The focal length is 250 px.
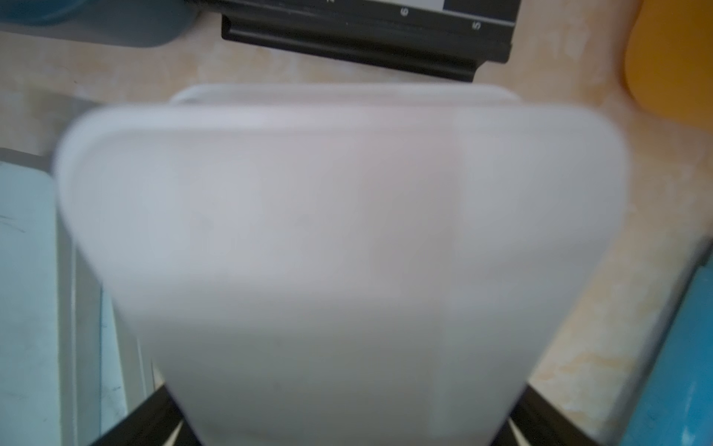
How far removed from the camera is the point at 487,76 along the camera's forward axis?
158mm

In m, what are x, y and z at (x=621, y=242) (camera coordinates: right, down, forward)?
(0.196, 0.019, 0.178)

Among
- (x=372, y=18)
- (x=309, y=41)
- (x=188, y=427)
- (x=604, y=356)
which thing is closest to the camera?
(x=188, y=427)

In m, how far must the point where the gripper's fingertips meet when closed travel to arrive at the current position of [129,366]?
0.189

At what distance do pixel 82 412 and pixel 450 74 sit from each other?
0.313 metres

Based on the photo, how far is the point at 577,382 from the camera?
20.1 centimetres

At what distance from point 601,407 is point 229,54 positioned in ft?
1.235

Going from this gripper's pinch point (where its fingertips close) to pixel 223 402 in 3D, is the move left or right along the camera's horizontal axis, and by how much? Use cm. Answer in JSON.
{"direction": "left", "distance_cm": 2.9}

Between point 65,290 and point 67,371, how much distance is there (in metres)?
0.052

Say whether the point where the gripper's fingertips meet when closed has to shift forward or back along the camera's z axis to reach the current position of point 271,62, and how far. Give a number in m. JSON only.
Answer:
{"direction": "forward", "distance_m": 0.062}

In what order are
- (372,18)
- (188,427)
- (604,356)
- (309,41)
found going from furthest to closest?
(604,356) > (309,41) > (372,18) > (188,427)

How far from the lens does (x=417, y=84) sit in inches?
6.22

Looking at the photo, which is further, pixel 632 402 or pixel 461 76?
pixel 632 402

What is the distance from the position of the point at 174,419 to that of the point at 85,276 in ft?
0.471

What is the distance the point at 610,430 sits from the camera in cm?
21.0

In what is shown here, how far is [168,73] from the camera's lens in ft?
0.522

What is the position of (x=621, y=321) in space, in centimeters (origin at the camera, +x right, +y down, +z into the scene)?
(20.9, 7.7, 19.0)

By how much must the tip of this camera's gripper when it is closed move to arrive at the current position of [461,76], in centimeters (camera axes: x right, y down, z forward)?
(6.9, -12.9, 5.8)

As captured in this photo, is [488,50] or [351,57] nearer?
[488,50]

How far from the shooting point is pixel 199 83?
161mm

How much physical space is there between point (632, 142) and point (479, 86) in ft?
0.360

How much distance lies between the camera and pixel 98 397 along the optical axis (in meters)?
0.175

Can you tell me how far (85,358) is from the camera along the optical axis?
0.159 metres

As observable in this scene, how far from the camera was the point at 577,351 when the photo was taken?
196 millimetres

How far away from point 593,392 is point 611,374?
0.019 m

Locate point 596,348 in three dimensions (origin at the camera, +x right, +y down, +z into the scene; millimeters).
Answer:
(195, 98, 195)

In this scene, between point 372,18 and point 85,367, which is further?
point 85,367
